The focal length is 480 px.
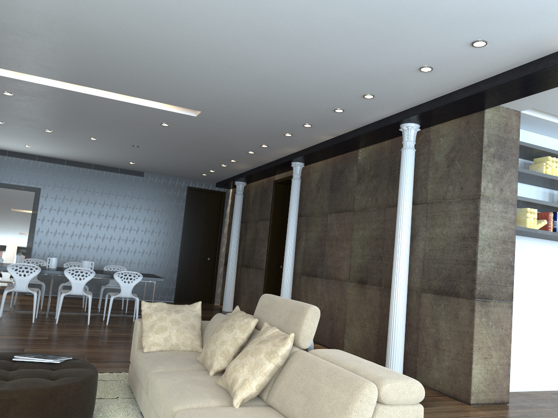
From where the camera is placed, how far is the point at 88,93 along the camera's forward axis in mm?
5883

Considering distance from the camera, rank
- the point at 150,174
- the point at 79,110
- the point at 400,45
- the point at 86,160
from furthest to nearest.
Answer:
the point at 150,174
the point at 86,160
the point at 79,110
the point at 400,45

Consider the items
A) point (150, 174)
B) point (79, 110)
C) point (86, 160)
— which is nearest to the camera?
point (79, 110)

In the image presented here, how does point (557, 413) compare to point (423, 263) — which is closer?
point (557, 413)

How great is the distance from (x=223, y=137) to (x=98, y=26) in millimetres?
3443

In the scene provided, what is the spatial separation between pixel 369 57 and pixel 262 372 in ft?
9.17

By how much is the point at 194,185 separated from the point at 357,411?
33.4 ft

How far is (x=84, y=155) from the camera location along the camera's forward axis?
10001 millimetres

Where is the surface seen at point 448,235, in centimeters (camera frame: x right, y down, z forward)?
(180, 28, 514)

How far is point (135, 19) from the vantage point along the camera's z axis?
12.7 ft

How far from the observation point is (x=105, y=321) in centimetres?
763

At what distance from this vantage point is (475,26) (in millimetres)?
3482

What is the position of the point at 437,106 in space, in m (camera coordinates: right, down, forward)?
(1.61, -1.04, 4.91)

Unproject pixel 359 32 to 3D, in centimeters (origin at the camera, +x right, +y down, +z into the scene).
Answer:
(62, -136, 373)

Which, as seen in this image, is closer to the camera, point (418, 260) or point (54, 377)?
point (54, 377)

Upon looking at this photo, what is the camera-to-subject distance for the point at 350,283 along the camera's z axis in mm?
6743

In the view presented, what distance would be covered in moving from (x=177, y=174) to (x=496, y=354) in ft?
27.1

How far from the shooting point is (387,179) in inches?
246

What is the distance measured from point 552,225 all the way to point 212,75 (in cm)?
400

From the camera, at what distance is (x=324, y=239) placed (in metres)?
7.57

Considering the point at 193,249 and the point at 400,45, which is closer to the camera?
the point at 400,45

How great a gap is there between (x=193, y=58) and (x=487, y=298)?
367 centimetres

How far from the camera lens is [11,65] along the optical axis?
16.9 ft
